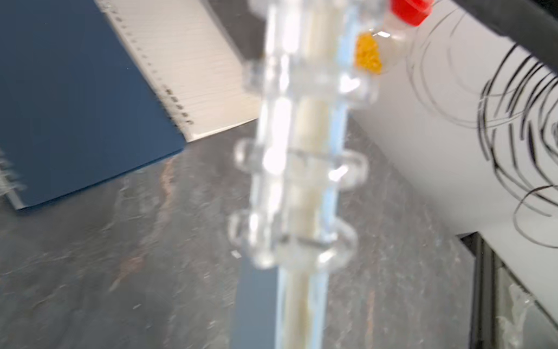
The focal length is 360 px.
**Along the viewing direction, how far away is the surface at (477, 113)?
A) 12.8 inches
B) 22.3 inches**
B

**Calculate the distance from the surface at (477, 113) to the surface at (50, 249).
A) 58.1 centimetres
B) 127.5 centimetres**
A

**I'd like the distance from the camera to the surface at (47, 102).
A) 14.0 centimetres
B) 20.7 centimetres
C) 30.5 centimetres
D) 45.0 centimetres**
C

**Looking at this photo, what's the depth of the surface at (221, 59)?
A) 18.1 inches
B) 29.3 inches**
A

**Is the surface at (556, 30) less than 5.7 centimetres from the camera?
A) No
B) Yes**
A

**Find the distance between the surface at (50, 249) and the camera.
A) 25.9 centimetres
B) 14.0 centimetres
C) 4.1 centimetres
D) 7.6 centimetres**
A

